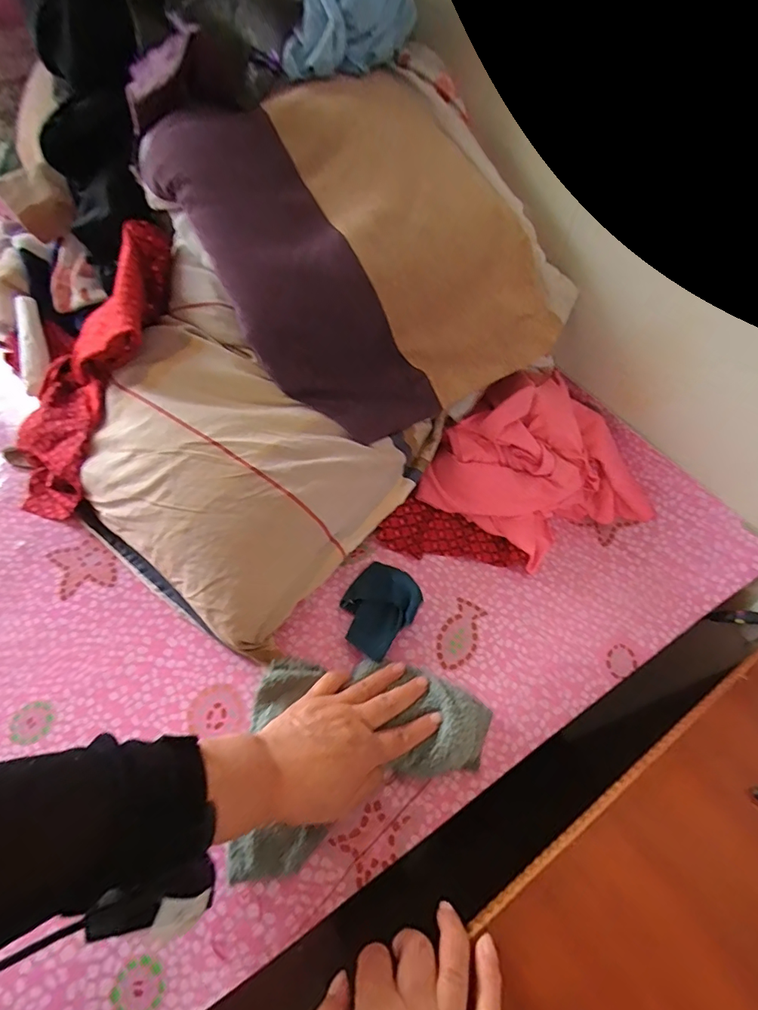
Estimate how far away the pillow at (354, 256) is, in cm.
47.8
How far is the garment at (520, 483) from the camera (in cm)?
52.0
